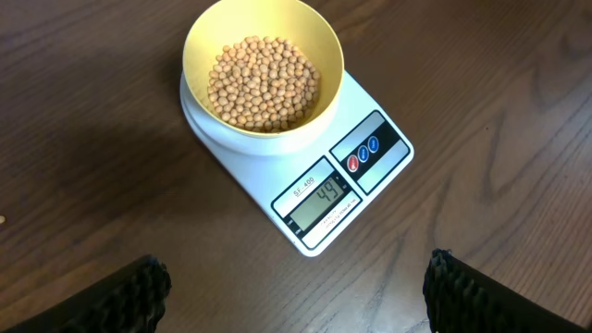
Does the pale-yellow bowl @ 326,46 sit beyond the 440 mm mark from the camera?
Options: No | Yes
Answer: No
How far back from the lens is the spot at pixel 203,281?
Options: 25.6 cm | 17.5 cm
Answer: 25.6 cm
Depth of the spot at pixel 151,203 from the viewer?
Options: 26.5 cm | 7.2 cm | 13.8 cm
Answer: 26.5 cm
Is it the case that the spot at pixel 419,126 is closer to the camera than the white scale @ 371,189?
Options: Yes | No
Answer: No
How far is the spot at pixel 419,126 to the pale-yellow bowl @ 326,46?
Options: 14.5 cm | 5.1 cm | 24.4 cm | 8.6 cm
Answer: 14.5 cm
